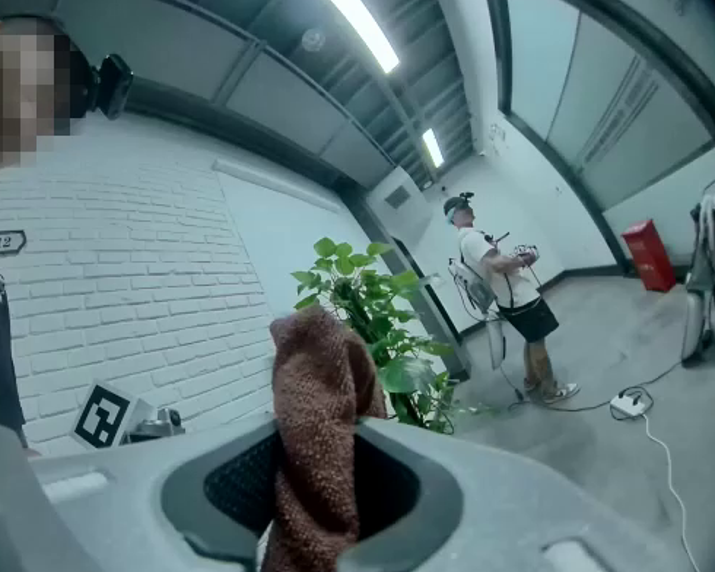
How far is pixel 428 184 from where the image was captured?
4.67 metres

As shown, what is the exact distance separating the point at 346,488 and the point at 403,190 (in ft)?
12.53

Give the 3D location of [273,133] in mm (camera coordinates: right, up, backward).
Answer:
(-771, 1541, -1866)

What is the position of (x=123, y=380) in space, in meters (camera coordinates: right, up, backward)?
(-0.682, -0.274, -0.393)

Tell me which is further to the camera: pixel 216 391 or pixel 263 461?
pixel 216 391

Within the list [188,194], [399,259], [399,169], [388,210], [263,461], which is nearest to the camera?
[263,461]

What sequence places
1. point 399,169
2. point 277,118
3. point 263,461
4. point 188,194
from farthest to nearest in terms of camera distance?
point 399,169, point 277,118, point 188,194, point 263,461

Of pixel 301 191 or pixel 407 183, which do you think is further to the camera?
pixel 407 183

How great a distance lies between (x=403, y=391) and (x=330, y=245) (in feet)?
2.25

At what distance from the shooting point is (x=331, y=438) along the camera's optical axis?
0.07m

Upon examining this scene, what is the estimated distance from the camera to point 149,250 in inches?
26.48

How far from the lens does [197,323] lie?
702mm

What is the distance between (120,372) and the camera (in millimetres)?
396

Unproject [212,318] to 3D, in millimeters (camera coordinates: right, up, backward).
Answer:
(-585, -129, -765)

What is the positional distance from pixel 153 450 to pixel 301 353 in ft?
0.22

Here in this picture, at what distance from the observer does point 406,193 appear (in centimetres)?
356.8

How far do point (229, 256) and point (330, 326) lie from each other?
1141 millimetres

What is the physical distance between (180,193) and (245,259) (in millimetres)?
564

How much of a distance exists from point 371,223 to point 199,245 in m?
2.36

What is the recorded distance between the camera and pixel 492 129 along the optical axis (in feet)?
9.79

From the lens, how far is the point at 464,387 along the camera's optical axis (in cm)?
231.5

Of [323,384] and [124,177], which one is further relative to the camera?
[124,177]

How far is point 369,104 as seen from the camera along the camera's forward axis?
7.899ft
